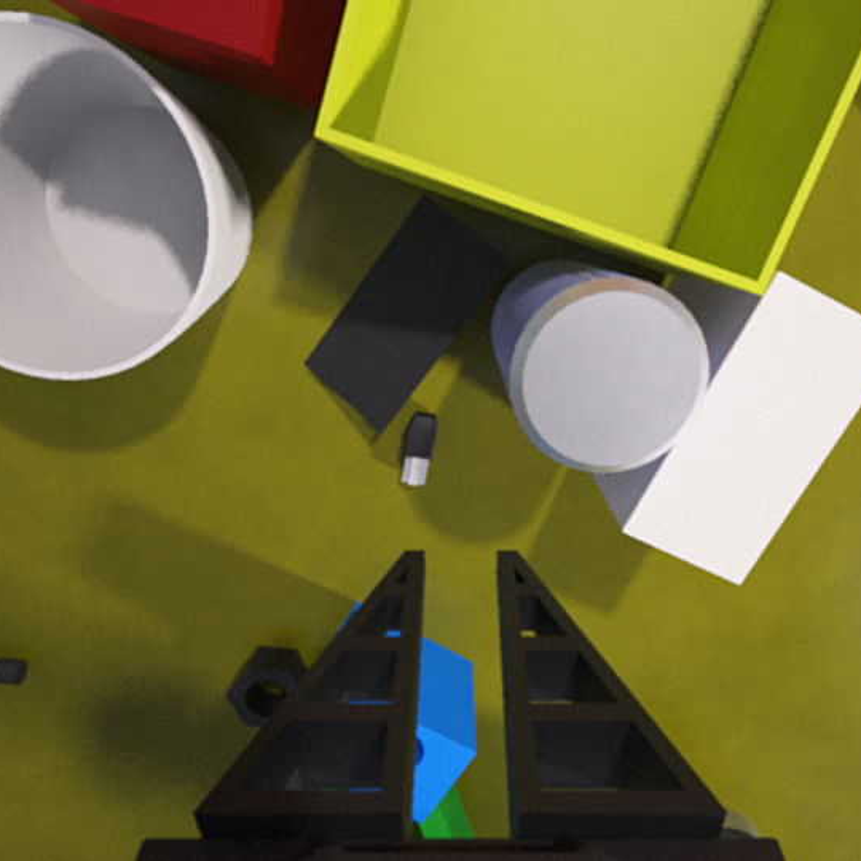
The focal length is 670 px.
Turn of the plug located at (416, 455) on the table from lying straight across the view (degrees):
80 deg
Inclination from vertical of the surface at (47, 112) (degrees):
9 deg
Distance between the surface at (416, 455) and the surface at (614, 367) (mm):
146 mm
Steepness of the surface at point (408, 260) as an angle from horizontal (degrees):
23 deg
